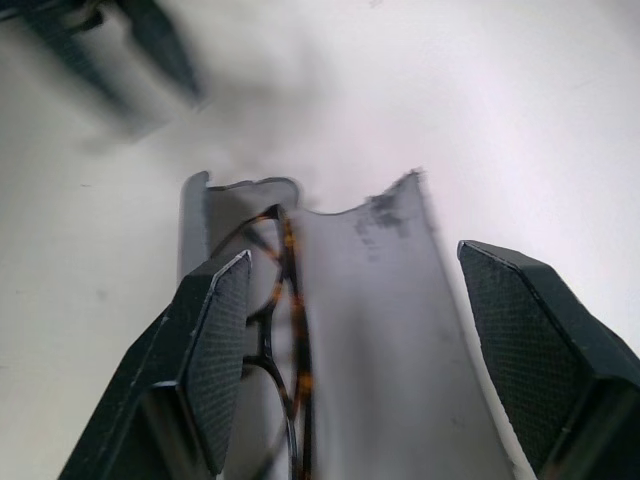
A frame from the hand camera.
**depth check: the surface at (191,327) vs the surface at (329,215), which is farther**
The surface at (329,215) is more distant.

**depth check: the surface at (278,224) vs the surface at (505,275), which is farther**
The surface at (278,224) is more distant.

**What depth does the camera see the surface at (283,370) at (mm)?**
It's 173 mm away.

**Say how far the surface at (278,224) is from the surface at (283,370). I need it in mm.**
The distance is about 76 mm.

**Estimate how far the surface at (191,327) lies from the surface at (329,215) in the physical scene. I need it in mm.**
I get 164 mm.

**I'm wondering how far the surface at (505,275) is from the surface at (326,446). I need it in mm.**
About 114 mm.

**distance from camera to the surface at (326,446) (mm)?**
157 mm.

